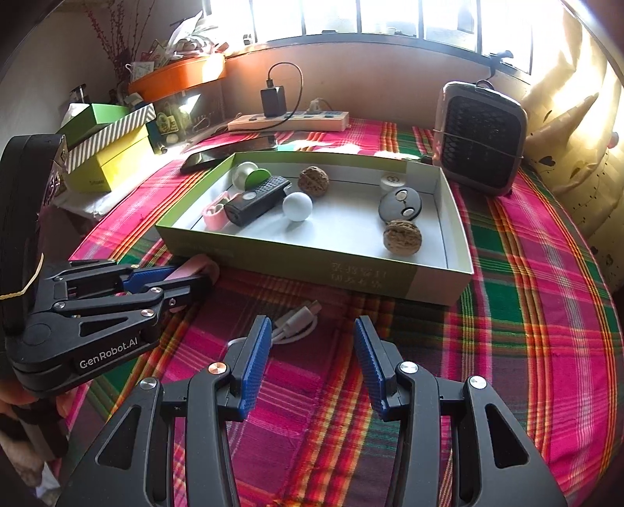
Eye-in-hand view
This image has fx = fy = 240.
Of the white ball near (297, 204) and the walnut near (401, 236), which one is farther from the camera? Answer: That's the white ball.
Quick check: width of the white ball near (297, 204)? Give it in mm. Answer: Just about 26 mm.
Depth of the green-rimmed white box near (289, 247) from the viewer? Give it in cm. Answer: Somewhere near 14.5 cm.
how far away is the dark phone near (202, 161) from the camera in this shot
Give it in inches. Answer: 12.9 in.
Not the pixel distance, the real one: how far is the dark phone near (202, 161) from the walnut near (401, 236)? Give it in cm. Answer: Close to 31.7 cm.
